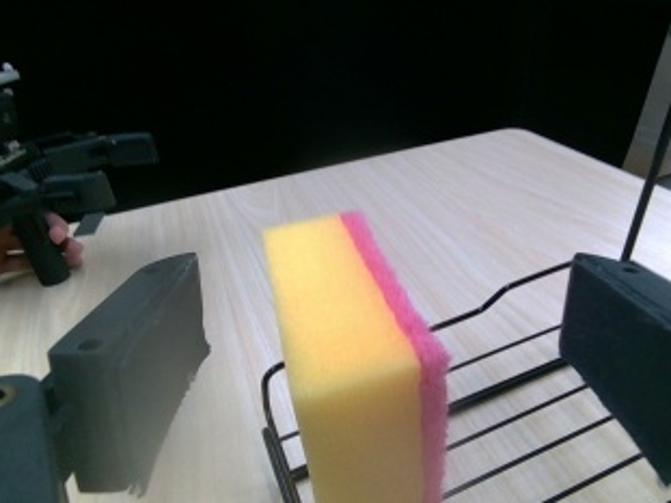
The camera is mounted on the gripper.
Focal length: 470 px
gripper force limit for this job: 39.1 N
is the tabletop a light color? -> yes, it's a pale wood color.
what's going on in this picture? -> a yellow and pink sponge is standing on a black wire rack on a light wood table, between the dark jaws of a gripper.
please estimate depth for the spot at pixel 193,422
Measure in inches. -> about 10.1 inches
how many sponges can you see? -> there's just one.
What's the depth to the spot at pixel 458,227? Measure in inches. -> about 15.8 inches
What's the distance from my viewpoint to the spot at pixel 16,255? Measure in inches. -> about 15.7 inches
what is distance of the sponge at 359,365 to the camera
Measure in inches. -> about 3.5 inches
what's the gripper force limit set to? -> it's set to 39.1 N.
